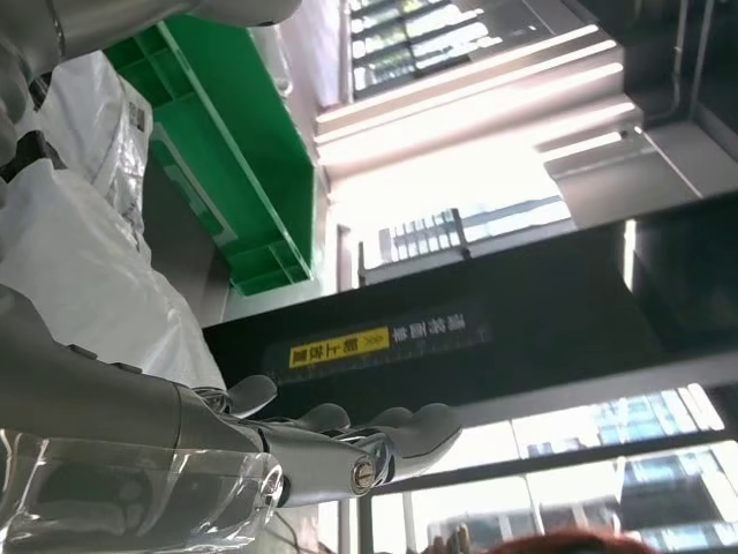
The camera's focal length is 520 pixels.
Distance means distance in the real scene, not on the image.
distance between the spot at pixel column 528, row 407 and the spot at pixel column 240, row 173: 41 centimeters.
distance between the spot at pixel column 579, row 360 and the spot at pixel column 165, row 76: 47 centimeters.
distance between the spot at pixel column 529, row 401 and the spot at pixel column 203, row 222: 44 centimeters.
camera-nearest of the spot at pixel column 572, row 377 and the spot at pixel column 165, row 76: The spot at pixel column 572, row 377.
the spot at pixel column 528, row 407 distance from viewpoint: 39 centimeters.
